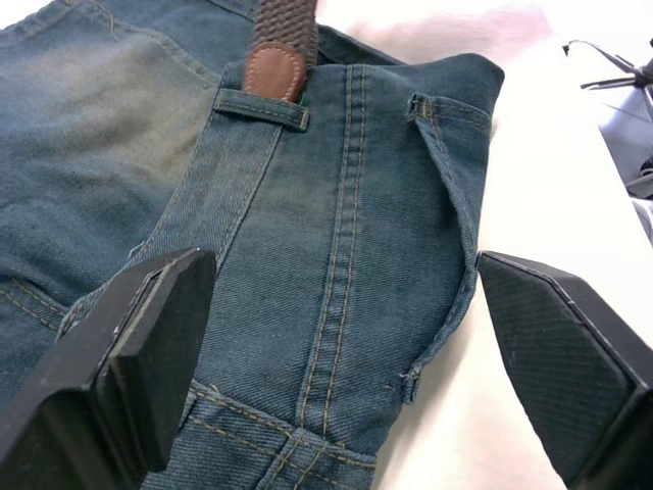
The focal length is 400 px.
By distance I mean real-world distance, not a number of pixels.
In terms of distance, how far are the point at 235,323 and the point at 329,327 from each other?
34 mm

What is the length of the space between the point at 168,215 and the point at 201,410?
82 millimetres

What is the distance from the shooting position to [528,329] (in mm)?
80

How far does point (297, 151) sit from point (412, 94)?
5.7 centimetres

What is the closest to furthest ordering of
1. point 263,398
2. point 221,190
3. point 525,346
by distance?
point 525,346 → point 263,398 → point 221,190

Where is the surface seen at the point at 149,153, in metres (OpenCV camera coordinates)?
(-0.083, -0.042, 0.189)

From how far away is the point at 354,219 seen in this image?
0.548ft

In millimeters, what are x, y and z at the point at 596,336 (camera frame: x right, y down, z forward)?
(44, 15, 64)

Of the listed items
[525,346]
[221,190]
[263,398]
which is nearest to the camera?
[525,346]

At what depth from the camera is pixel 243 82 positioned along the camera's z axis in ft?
0.665

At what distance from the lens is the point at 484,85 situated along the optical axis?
0.183m

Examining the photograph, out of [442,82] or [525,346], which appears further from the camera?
[442,82]

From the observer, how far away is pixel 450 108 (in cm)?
17.8

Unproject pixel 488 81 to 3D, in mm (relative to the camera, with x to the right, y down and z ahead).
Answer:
(75, -74, 183)

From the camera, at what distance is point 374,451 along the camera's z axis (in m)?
0.132

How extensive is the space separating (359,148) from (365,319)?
0.247 ft

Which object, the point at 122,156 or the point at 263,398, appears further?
the point at 122,156

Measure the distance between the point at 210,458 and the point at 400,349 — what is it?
69mm

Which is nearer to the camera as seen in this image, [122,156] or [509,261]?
[509,261]

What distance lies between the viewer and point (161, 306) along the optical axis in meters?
0.068

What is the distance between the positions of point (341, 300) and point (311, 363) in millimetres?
24

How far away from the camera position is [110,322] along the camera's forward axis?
62 millimetres

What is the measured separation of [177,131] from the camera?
0.646ft
